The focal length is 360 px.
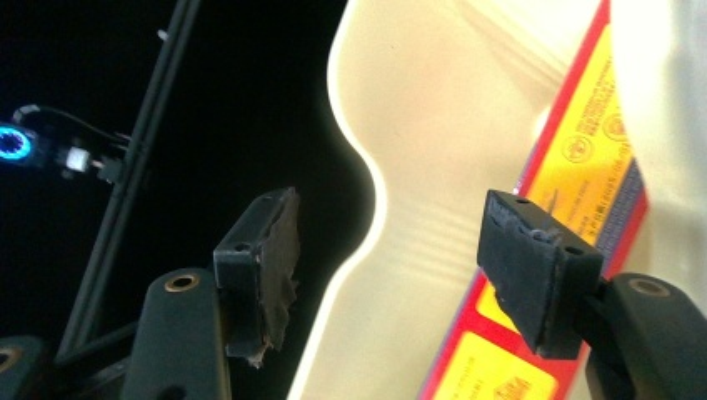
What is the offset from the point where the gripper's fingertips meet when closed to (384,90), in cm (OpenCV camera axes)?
(1.1, -7.5, 11.4)

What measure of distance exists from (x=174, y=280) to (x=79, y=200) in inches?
33.82

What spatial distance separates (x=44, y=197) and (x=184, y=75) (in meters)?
0.372

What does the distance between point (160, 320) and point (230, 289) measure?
0.015 metres

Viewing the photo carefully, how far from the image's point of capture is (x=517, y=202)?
96 mm

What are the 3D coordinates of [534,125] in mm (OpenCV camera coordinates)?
(142, -58, 282)

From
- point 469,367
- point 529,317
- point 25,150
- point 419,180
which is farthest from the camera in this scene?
point 25,150

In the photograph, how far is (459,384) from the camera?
0.159 metres

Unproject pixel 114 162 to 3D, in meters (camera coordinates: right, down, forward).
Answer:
(-0.499, -0.078, 0.753)

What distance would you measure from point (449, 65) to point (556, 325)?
20.6 cm

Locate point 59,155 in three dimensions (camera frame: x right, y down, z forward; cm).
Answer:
(-59.6, -8.9, 73.0)

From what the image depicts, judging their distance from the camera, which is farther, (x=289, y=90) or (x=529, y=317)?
(x=289, y=90)

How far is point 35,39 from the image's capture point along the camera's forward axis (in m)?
0.699

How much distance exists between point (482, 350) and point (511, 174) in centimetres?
16.1

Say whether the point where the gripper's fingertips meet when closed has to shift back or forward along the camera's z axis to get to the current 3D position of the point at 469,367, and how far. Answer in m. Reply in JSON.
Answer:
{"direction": "forward", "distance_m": 0.047}

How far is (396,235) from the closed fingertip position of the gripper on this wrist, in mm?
135

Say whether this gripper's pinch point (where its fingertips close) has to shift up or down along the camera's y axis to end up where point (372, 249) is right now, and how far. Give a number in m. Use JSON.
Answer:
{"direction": "down", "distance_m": 0.026}

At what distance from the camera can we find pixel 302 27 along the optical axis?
72.0cm

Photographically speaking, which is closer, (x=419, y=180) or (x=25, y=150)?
(x=419, y=180)

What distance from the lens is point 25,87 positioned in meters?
0.698

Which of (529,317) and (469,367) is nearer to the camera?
(529,317)

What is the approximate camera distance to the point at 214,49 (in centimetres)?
75.4

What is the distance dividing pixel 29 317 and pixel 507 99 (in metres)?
0.955

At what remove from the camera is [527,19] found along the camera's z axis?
0.256m

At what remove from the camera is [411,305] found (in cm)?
25.5

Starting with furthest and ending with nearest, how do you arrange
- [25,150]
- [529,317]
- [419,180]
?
1. [25,150]
2. [419,180]
3. [529,317]

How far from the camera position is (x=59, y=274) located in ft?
2.441
